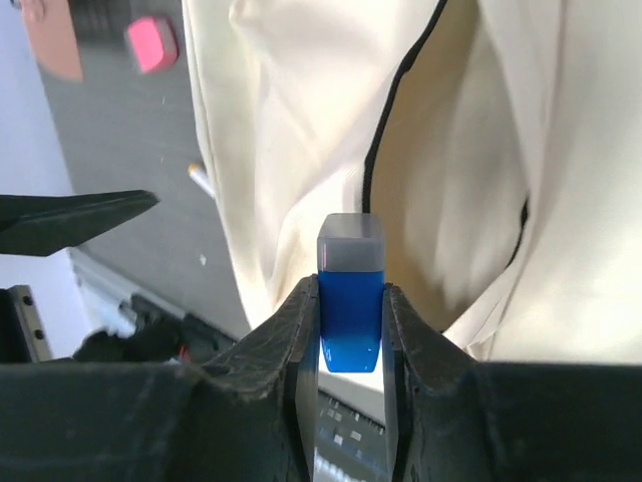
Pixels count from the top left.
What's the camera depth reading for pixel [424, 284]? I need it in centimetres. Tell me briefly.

Around 24.3cm.

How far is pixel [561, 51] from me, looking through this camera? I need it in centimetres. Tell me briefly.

That's 17.3cm.

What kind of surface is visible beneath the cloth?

A plain grey surface lies beneath the pale cloth.

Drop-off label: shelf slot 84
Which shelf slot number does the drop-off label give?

Slot 84

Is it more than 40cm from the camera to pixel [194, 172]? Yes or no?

yes

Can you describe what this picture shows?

A dark gripper holds a small item with a blue lower part and a translucent grey top over an open, cream-coloured fabric item with dark edging, with a pink block and other small things off to one side.

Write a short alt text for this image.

A gripper holding a small blue item above pale fabric.

